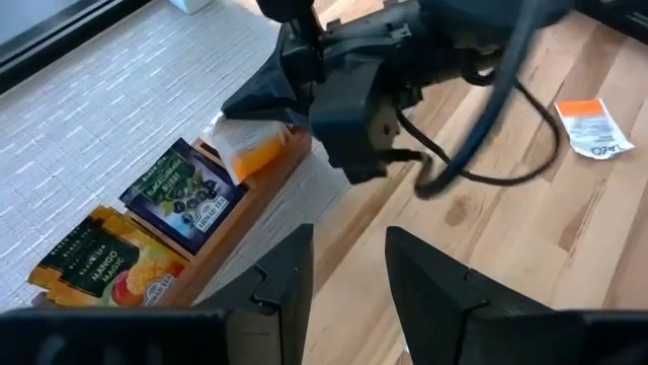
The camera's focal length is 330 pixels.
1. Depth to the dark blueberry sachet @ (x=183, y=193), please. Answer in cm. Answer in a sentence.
The dark blueberry sachet @ (x=183, y=193) has a depth from the camera of 26.8 centimeters.
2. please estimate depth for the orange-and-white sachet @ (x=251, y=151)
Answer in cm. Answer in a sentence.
Measured from the camera, the orange-and-white sachet @ (x=251, y=151) is 28.2 centimeters away.
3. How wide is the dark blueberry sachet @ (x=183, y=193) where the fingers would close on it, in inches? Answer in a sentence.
The width of the dark blueberry sachet @ (x=183, y=193) is 2.8 inches.
